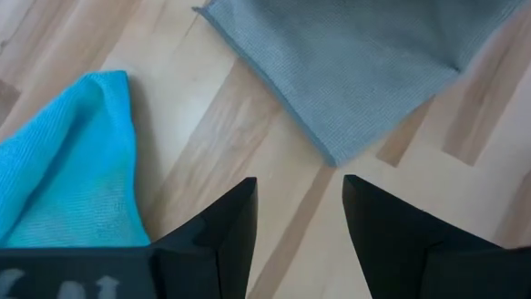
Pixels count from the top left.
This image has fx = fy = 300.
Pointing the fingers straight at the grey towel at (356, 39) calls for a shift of 5 cm right and 5 cm up.
